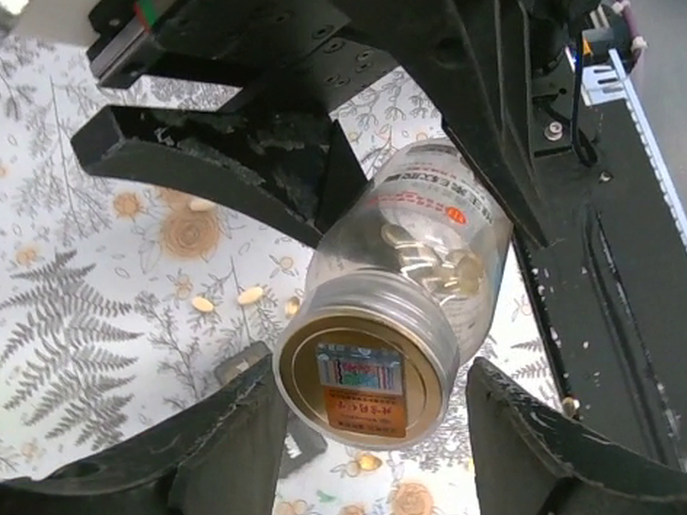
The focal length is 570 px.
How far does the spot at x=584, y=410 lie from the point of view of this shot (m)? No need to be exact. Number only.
0.37
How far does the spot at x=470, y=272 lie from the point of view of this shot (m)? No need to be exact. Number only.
0.14
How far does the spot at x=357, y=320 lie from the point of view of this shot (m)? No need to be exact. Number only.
0.11
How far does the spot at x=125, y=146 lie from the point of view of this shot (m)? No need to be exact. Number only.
0.15
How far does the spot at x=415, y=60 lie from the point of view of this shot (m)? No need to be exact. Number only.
0.14
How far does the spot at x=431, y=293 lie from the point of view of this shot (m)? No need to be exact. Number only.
0.13
